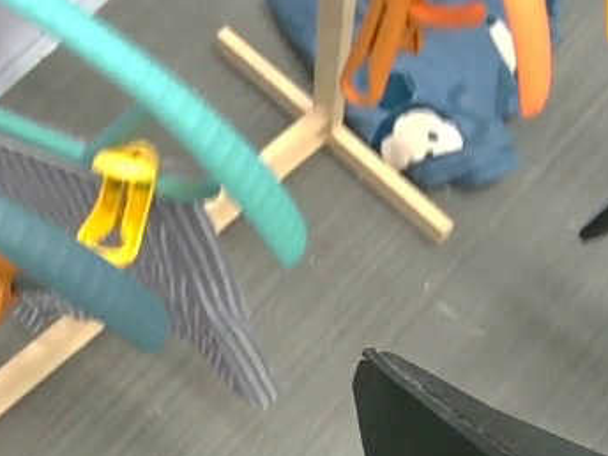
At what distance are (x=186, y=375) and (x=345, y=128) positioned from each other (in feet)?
0.829

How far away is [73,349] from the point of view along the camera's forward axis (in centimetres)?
58.8

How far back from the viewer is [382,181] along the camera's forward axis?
2.116ft

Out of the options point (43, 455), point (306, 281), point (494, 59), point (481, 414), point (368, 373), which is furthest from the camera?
point (494, 59)

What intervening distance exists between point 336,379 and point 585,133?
296 millimetres

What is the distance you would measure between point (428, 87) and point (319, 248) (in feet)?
0.523

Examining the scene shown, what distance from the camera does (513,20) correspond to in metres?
0.229

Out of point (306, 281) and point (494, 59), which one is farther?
point (494, 59)

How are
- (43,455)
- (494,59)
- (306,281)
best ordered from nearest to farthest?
(43,455)
(306,281)
(494,59)

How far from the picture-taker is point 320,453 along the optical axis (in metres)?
0.571

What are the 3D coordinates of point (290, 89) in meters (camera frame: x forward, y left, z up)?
(0.683, 0.014, 0.120)

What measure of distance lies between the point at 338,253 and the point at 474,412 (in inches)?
20.77

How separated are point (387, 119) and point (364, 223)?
0.287 feet

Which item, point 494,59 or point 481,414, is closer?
point 481,414

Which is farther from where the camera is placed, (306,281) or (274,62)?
(274,62)

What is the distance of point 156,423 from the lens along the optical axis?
57.5 centimetres

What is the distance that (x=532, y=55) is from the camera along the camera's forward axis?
0.785ft

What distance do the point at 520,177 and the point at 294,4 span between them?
0.246 metres

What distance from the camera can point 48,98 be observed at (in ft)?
2.297

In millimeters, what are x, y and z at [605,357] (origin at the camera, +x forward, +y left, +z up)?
(611, -217, -97)

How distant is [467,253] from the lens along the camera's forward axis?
0.643 m

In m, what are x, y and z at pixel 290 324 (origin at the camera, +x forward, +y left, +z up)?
(0.613, 0.012, -0.077)

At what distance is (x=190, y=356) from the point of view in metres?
0.599
